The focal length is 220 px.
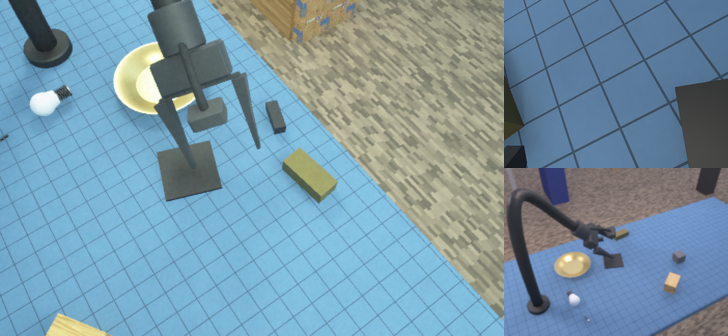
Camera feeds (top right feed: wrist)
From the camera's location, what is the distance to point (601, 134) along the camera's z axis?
0.140 m

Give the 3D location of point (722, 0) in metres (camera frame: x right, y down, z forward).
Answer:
(0.071, -0.056, 0.147)

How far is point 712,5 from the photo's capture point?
0.486 feet

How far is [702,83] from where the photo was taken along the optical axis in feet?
0.417

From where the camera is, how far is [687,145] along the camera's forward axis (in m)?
0.118

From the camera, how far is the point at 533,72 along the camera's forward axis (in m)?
0.172

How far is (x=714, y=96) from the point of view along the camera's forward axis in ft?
0.403

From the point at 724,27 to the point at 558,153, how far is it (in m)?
0.135

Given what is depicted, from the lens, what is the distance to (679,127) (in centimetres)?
12.8

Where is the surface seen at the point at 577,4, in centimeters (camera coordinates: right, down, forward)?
(-3.2, -6.6, 18.3)

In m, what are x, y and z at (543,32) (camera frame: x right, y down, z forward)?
(-0.060, -0.043, 0.183)

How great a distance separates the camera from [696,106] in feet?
0.405

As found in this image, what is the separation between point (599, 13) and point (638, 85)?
0.069m

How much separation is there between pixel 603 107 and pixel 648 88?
3.2cm

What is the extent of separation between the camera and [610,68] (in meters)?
0.154
